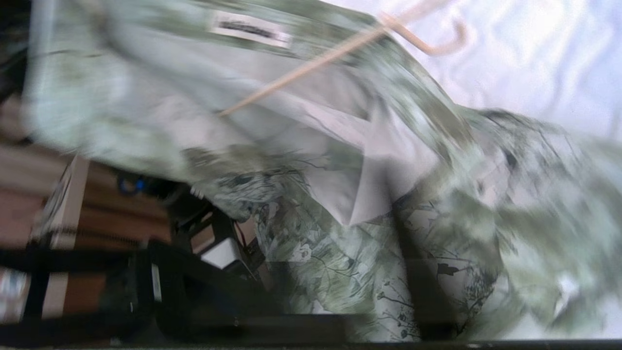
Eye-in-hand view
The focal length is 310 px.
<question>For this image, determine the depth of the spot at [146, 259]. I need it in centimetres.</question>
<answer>36.3cm.</answer>
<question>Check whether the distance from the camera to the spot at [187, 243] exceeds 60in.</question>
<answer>Nope.</answer>
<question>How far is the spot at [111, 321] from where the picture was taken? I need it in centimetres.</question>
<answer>29.9cm.</answer>
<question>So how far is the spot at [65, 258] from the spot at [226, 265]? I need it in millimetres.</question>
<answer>298mm.</answer>
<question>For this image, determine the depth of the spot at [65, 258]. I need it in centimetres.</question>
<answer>33.9cm.</answer>
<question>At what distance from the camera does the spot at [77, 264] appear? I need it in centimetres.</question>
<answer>34.5cm.</answer>
